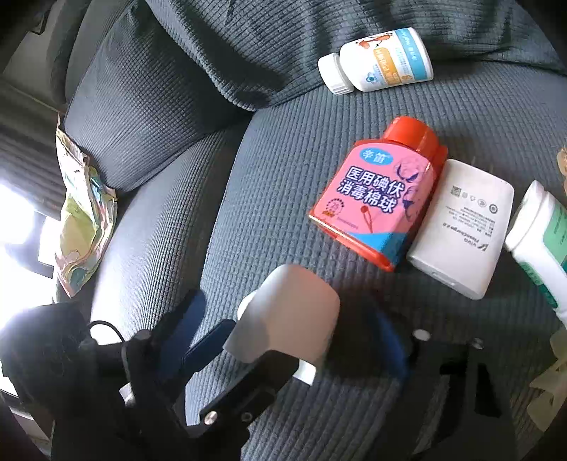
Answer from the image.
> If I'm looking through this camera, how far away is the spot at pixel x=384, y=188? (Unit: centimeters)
The spot at pixel x=384, y=188 is at a depth of 9 centimeters.
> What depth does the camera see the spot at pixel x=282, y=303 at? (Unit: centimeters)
Along the camera's viewing axis, the spot at pixel x=282, y=303 is 10 centimeters out.
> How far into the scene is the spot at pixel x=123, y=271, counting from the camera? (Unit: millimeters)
The distance from the camera to the spot at pixel x=123, y=271 is 345 millimeters.
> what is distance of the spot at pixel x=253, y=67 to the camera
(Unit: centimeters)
Seen from the camera, the spot at pixel x=253, y=67 lies at a depth of 19 centimeters.
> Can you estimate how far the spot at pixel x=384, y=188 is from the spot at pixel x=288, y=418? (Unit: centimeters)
The spot at pixel x=384, y=188 lies at a distance from the spot at pixel x=288, y=418 of about 15 centimeters.
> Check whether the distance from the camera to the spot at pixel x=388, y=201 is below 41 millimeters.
nope
